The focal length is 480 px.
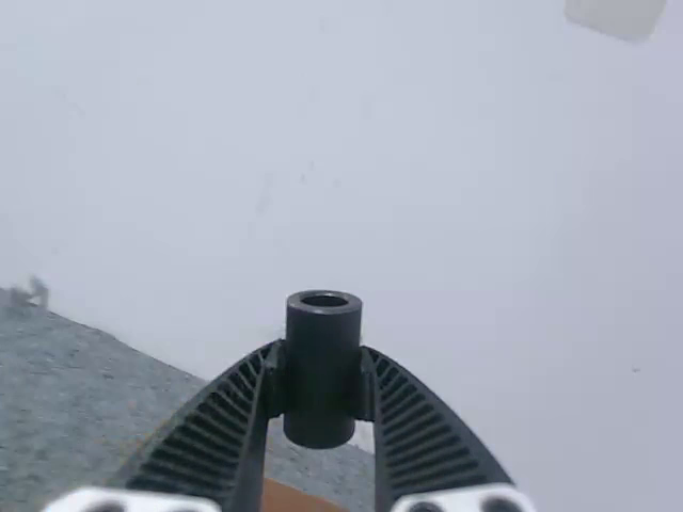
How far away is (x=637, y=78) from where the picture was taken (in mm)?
316

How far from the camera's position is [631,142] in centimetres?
31.9

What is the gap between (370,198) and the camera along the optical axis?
35.1cm

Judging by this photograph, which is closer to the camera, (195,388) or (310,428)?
(310,428)

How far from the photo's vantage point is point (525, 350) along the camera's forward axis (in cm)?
34.3

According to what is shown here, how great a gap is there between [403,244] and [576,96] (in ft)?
0.50

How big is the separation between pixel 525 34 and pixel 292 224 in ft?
0.68

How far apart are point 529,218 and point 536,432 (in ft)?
0.51

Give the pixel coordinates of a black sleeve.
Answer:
[322,332]

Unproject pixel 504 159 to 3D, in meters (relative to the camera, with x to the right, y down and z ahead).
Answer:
(0.105, -0.067, 0.333)

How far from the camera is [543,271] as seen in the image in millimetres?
335

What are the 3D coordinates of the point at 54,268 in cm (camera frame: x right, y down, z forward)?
(-24.8, 1.0, 40.4)

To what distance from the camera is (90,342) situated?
0.38 meters

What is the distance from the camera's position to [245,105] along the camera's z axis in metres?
0.36

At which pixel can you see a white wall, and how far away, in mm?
(427, 160), 341 mm

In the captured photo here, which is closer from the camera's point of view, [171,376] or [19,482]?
[19,482]

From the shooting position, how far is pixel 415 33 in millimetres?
335

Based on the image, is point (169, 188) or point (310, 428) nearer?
point (310, 428)

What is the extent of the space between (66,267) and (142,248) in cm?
7.2
